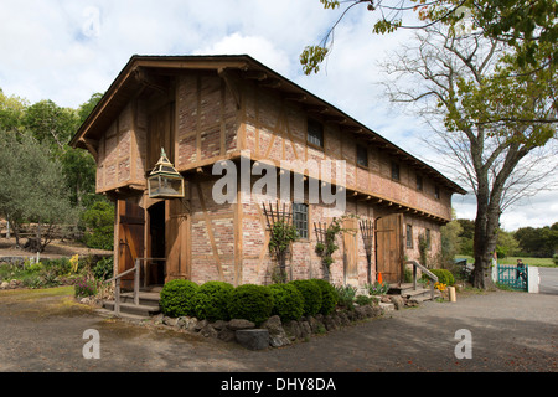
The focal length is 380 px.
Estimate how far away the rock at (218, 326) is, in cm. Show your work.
Edge pixels: (213, 327), (227, 321)
Actual size ≈ 33.3 cm
Apparent size = √((227 - 213)² + (327 - 321)²) = 15 px
Depth = focal length × actual size / apparent size = 380 × 33.3 / 15 = 843.6 cm
